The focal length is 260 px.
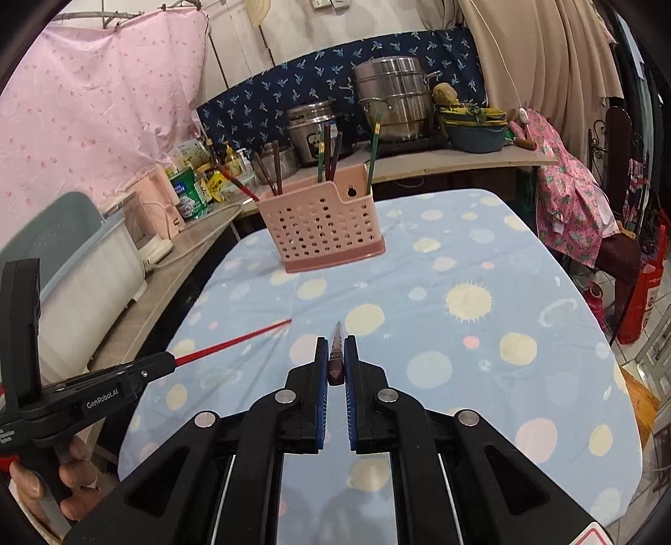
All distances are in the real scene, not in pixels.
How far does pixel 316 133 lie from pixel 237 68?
0.729 metres

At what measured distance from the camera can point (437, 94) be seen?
75.8cm

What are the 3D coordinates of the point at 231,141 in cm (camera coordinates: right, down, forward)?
(-56.7, -75.4, 116.7)

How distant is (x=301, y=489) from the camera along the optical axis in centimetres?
18.3

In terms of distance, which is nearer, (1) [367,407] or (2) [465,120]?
(1) [367,407]

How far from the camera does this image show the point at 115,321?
411 millimetres

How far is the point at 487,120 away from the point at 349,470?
89.8 centimetres

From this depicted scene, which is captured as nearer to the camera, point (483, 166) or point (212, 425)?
point (212, 425)

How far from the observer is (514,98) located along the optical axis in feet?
2.400

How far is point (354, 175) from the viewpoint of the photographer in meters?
0.409

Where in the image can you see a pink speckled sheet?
(105, 105)

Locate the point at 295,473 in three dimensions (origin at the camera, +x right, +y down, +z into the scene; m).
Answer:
(-0.040, 0.184, 0.197)

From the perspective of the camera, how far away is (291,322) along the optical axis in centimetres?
36.8

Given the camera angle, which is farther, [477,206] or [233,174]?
[233,174]

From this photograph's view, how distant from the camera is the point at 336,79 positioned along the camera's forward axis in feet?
3.034

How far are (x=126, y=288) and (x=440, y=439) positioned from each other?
0.586 m

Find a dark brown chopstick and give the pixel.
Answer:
(336,344)

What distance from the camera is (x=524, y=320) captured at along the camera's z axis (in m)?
0.248

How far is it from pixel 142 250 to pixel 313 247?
20.55 inches
